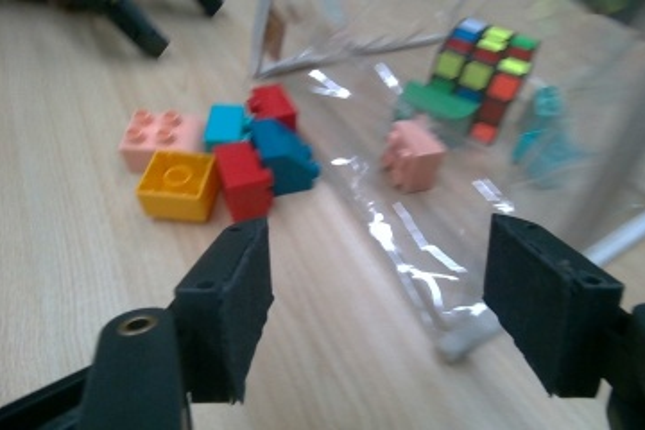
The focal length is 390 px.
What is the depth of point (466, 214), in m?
0.234
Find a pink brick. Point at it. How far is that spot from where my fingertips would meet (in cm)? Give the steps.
Where the fingertips would meet: at (377, 238), depth ~ 11.2 cm
Pink brick: at (412, 154), depth ~ 21.7 cm
Ahead = object depth - fingertip depth = 21.7 - 11.2 = 10.5 cm
Right of the fingertips ~ 2.8 cm
Down from the fingertips ~ -4.0 cm
Total distance = sqrt(ahead**2 + right**2 + down**2) = sqrt(10.5**2 + 2.8**2 + (-4.0)**2) = 11.6 cm
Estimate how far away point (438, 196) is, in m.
0.241
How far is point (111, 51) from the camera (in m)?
0.305
